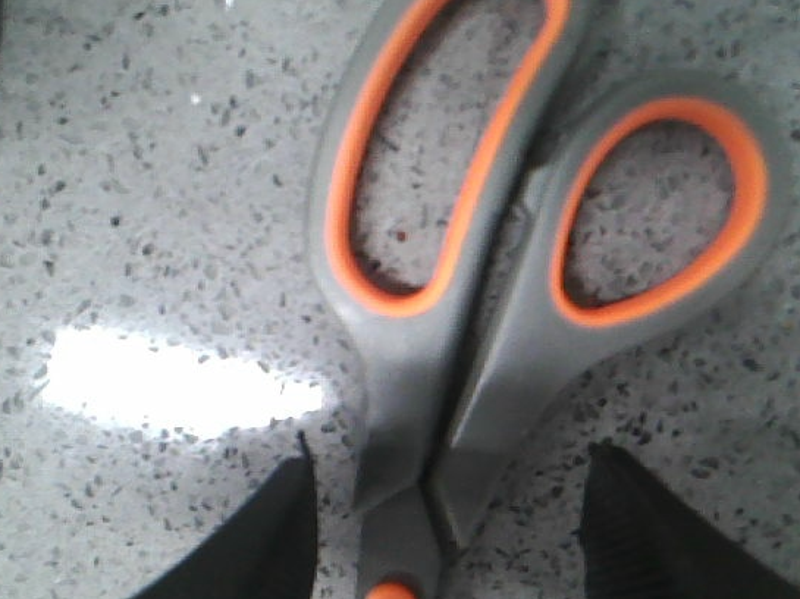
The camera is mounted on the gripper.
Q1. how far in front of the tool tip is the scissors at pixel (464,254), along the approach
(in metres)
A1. 0.020

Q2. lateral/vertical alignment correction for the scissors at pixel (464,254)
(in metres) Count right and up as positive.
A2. 0.001, 0.037

